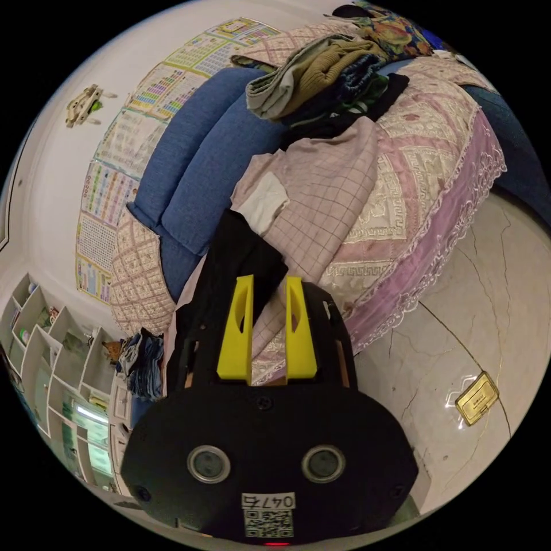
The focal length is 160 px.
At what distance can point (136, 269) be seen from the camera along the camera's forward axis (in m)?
1.133

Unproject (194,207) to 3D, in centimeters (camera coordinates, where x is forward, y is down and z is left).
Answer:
(102.2, -54.0, 61.0)

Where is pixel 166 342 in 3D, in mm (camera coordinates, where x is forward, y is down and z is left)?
(1369, 626, 1152)

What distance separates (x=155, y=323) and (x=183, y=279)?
0.697m

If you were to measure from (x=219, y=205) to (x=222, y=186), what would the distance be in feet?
0.440

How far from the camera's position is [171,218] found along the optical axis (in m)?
1.064

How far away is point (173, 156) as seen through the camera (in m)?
0.846

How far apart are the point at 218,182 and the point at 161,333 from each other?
161.9 centimetres

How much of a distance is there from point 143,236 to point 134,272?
363 millimetres

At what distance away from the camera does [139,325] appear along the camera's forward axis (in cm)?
141.4

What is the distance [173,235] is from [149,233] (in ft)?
0.766

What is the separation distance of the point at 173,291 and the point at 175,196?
80.2 centimetres

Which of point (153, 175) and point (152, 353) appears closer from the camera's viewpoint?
point (153, 175)

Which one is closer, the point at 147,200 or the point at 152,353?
the point at 147,200

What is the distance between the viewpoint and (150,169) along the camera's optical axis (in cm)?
85.1

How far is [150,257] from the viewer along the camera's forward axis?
1.114 meters

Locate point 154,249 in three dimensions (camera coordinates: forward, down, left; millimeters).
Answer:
(1102, -261, 1021)

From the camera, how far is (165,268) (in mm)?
1172

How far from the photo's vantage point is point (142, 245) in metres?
1.074

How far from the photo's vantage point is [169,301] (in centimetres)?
130.1

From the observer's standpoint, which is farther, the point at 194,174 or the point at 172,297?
the point at 172,297
